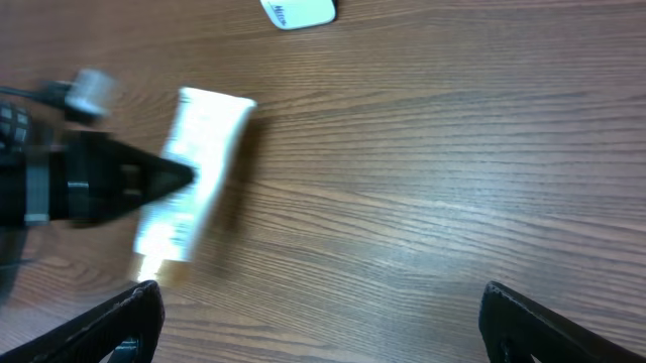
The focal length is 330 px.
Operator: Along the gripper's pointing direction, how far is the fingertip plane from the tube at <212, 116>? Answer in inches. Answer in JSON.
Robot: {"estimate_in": 10.8}
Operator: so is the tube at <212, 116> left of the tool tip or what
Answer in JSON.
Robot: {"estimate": true}
